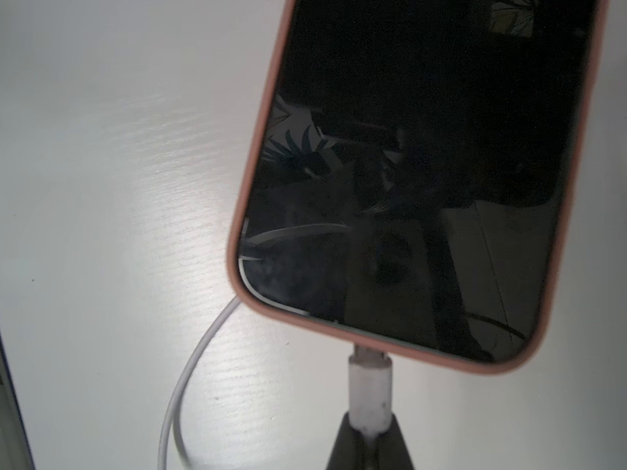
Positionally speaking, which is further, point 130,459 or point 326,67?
point 130,459

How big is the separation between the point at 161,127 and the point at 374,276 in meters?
0.168

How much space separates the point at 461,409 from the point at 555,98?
0.567 feet

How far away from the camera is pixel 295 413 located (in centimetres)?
19.7

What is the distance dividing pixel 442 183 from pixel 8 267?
0.779ft

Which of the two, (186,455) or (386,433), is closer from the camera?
(386,433)

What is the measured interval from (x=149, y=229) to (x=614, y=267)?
263 millimetres

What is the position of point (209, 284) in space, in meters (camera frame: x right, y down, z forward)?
(-0.055, 0.025, 0.200)

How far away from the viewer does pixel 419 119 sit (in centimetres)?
7.4

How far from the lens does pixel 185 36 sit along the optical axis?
0.194 meters

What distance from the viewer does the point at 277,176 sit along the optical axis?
0.256 ft

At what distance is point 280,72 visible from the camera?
0.268 ft

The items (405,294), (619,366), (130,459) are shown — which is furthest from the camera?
(130,459)

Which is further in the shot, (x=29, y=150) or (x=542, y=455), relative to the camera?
(x=29, y=150)

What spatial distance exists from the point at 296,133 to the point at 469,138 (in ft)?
0.127

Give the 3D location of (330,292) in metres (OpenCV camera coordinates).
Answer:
(0.004, 0.011, 0.073)

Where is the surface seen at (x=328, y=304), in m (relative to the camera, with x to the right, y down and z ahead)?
(0.004, 0.014, 0.073)

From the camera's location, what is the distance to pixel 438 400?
187 millimetres

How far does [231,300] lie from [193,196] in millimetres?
56

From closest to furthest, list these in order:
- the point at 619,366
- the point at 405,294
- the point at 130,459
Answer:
the point at 405,294 < the point at 619,366 < the point at 130,459

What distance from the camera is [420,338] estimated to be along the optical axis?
6.9 centimetres

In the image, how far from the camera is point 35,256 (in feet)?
0.690

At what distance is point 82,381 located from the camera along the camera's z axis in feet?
0.692
